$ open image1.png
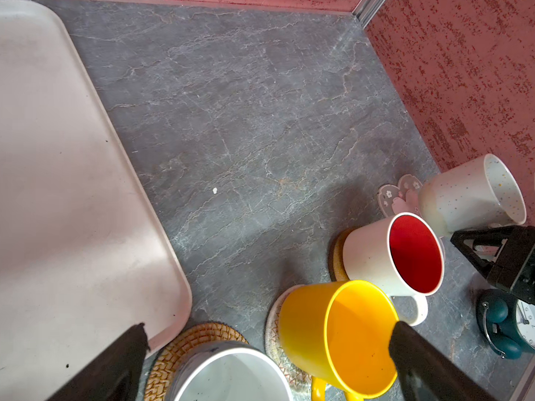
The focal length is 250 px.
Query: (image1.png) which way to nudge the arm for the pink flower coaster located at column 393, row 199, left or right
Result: That's right.
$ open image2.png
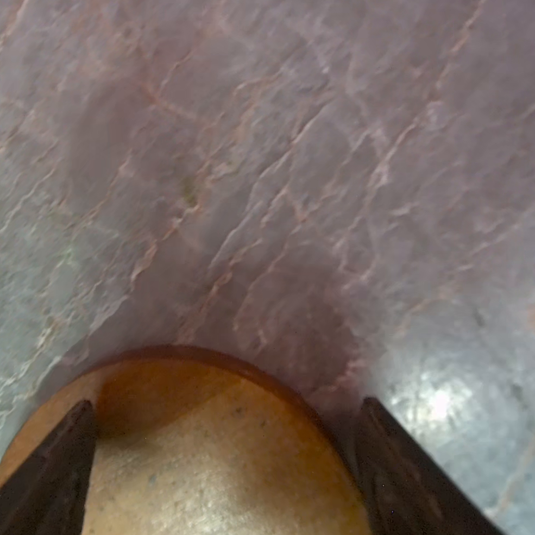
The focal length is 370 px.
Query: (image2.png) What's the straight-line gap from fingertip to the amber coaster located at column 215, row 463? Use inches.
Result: My estimate: 0.4 inches.
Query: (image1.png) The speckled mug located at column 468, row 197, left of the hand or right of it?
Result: Pretty sure it's right.
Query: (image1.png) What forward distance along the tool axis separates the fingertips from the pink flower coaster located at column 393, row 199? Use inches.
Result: 12.2 inches along the approach axis.
